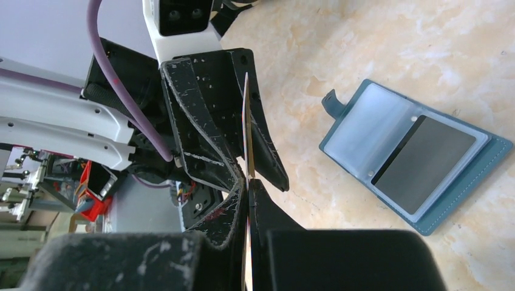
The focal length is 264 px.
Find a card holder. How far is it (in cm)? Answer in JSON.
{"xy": [340, 108], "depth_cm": 33.4}
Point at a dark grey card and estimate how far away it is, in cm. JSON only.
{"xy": [425, 159], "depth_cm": 24.4}
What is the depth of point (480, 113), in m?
0.235
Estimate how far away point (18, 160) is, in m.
2.370
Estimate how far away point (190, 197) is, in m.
0.522
